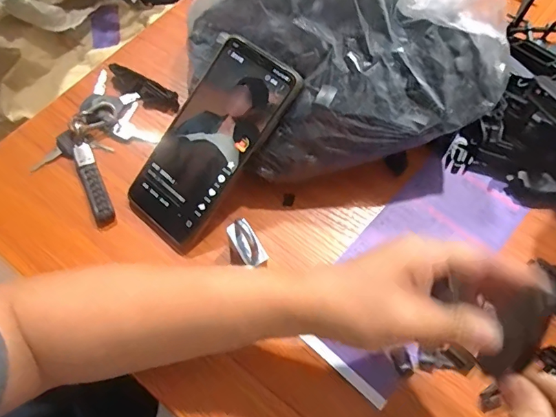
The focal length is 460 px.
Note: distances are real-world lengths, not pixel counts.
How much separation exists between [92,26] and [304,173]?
0.648m

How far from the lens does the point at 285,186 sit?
0.392 m

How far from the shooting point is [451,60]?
0.370m

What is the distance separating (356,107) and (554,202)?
0.673 feet

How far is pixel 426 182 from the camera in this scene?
42.0cm

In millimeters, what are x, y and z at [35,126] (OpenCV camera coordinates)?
(-236, -79, 430)

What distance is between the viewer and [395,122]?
1.184ft

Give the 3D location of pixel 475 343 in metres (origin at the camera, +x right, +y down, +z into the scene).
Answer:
(0.105, 0.072, 0.249)

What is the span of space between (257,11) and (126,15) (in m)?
0.583

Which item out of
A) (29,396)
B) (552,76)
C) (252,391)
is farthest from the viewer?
(552,76)

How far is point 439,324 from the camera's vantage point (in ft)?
0.818

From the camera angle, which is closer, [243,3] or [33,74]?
[243,3]

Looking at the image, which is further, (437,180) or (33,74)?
(33,74)

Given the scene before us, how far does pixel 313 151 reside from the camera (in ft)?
1.208

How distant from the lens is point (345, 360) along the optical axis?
34.3 cm

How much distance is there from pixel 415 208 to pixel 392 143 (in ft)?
0.229

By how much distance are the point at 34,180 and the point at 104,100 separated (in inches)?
4.02

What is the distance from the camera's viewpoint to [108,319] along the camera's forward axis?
27.5cm

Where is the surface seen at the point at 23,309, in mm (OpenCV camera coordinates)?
(-154, 61, 267)

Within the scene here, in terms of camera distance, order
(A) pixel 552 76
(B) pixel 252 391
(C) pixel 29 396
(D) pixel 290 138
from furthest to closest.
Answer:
(A) pixel 552 76 > (D) pixel 290 138 > (B) pixel 252 391 > (C) pixel 29 396

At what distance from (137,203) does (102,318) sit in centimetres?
13.7

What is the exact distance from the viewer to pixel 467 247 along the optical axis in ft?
0.827
